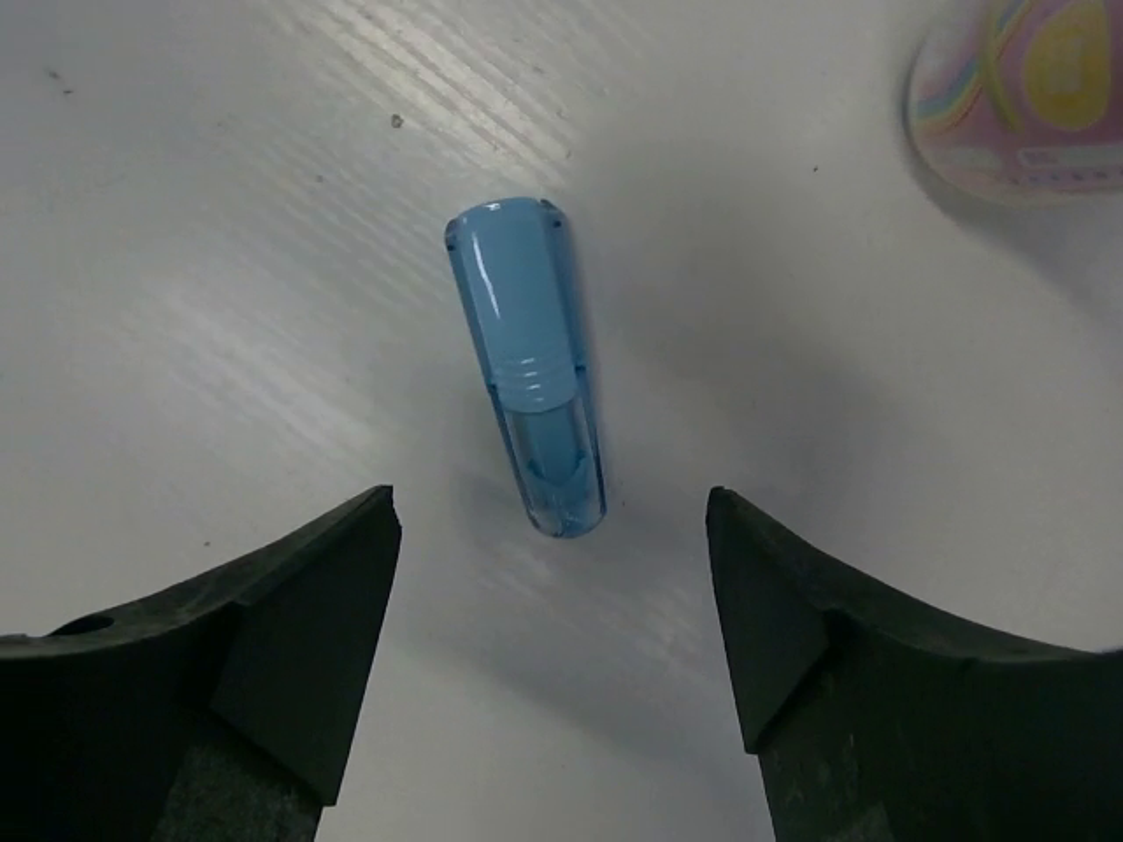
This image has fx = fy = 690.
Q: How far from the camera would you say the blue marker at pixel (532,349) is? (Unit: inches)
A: The blue marker at pixel (532,349) sits about 6 inches away.
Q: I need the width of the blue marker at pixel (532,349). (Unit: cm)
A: About 3 centimeters across.
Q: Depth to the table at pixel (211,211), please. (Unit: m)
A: About 0.16 meters from the camera.
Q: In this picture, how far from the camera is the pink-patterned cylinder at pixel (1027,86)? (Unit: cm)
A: Its depth is about 11 centimeters.
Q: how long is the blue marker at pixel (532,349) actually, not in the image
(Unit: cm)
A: 8 centimeters, roughly.
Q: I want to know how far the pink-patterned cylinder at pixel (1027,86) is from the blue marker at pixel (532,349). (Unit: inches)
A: About 4 inches apart.
